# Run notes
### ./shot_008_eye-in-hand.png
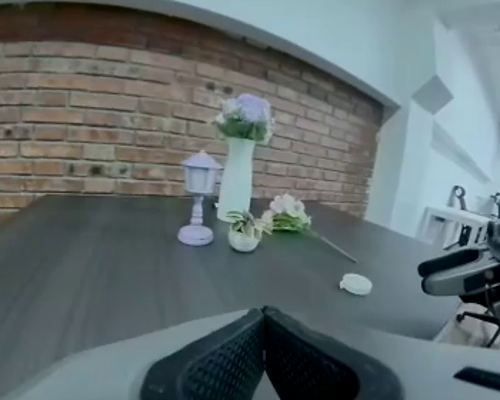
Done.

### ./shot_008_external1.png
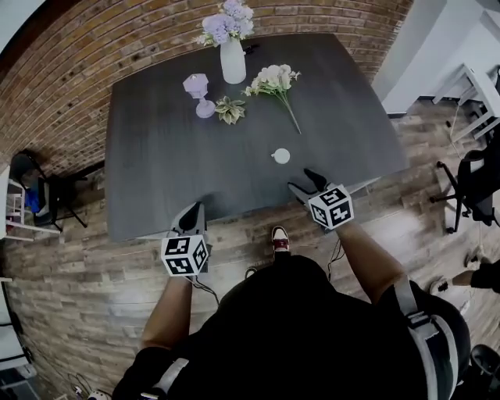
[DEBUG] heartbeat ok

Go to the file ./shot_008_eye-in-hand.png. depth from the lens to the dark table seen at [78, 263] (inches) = 11
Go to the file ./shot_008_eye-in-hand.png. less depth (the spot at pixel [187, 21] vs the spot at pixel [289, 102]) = spot at pixel [187, 21]
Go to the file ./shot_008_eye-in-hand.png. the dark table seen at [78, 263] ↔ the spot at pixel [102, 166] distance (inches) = 20
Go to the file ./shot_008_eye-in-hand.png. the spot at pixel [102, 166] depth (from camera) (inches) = 26
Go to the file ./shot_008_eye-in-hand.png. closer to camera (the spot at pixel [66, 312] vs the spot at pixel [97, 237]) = spot at pixel [66, 312]
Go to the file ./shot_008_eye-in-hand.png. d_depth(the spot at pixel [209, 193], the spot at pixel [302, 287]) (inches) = 5
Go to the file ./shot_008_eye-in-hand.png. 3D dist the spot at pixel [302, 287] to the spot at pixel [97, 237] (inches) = 16
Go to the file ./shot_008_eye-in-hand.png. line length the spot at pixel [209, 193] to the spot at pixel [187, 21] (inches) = 28
